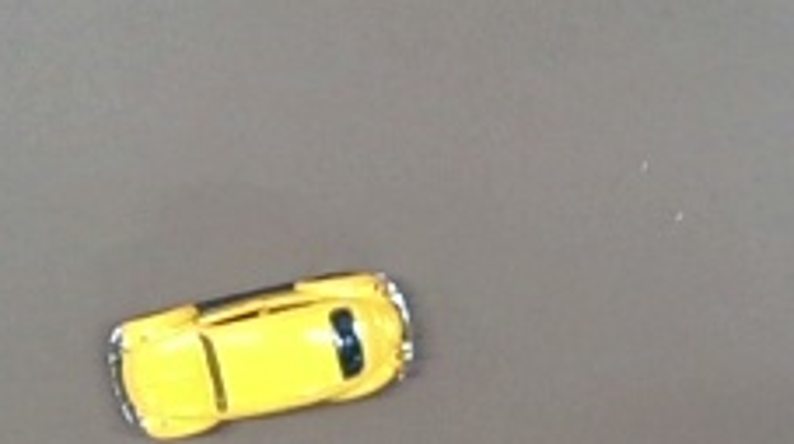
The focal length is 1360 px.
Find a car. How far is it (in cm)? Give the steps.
Location: (320, 340)
Edges: (112, 386), (410, 322)
Size in the image = √((410 - 112)² + (386 - 322)²) = 305 px
True size ≈ 11.2 cm
Depth = focal length × true size / size in the image = 1360 × 11.2 / 305 = 49.9 cm
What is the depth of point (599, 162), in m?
0.51
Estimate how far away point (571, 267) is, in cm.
51.5
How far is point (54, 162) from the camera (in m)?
0.51
